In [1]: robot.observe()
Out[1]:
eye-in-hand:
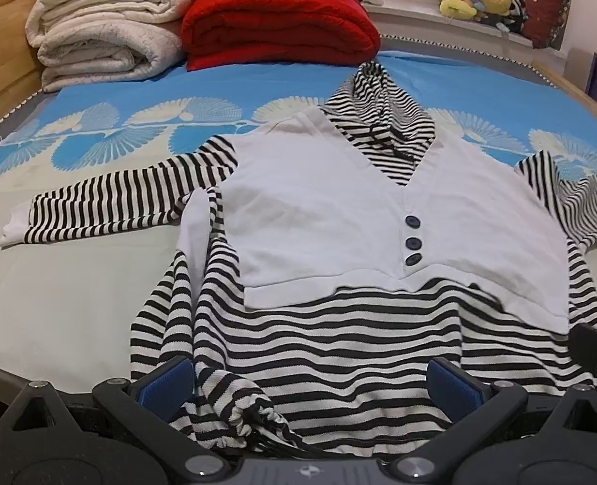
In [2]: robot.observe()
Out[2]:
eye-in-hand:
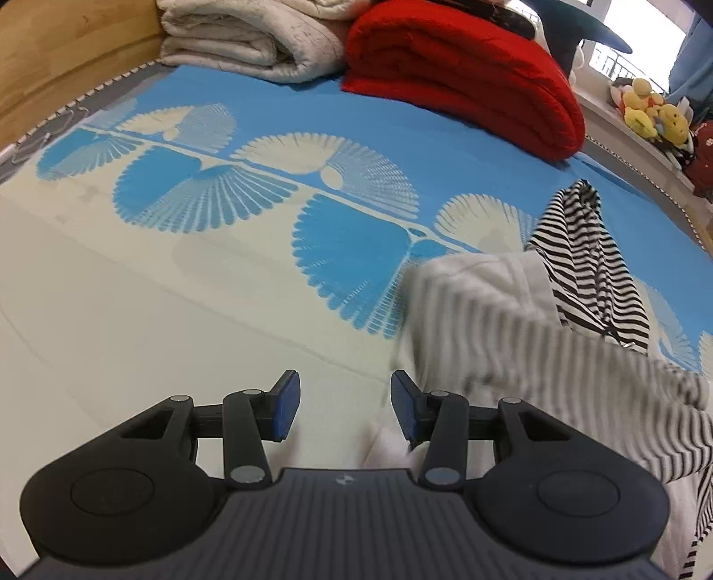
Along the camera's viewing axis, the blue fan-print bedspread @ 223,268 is 314 mm out.
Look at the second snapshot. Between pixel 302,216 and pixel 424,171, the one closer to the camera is pixel 302,216.
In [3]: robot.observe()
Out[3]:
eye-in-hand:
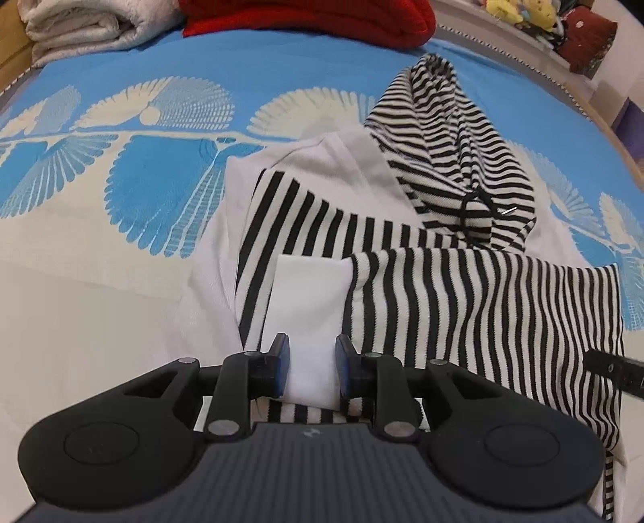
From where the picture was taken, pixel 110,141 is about 292 mm away.
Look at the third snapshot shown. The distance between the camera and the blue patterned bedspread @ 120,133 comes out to 300 mm.
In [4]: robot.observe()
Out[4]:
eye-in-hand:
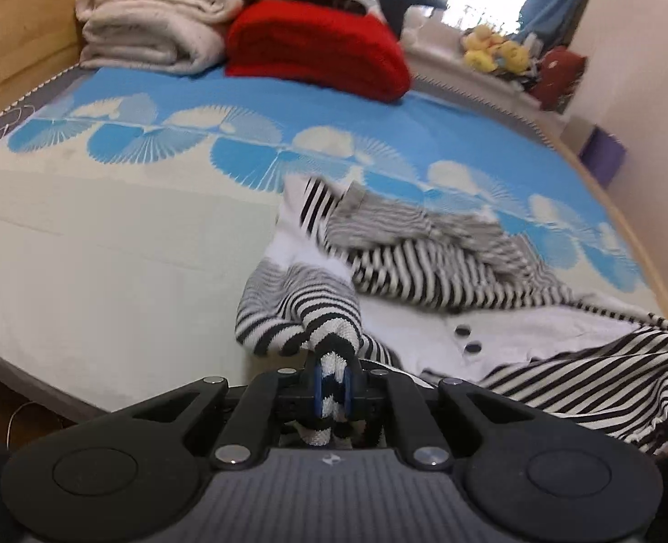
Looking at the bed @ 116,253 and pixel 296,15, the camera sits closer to the bed @ 116,253.
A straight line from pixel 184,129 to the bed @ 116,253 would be 368 mm long.
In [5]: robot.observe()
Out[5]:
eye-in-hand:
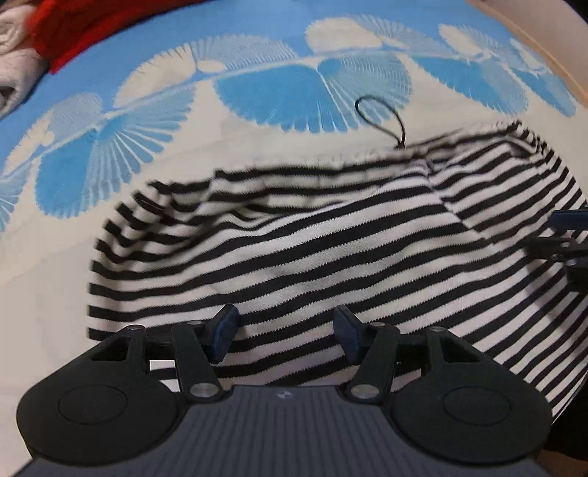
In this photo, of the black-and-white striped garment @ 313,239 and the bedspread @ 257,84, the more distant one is the bedspread.
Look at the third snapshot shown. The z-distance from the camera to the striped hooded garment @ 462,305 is 210 mm.
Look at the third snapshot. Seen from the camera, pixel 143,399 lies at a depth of 63 mm.
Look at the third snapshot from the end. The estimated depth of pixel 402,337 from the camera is 200 mm.
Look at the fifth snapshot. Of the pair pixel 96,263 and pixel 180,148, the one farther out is pixel 180,148.
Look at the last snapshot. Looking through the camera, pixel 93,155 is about 266 mm away.
